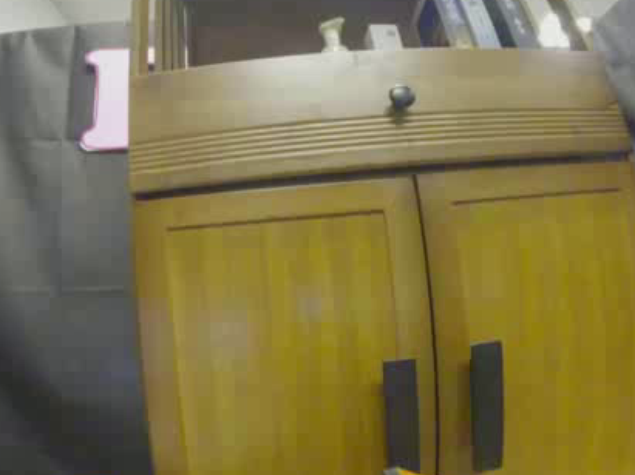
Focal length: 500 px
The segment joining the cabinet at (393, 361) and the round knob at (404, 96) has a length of nineteen centimetres.
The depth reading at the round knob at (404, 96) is thirty-one centimetres.
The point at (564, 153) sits thirty-three centimetres from the camera.
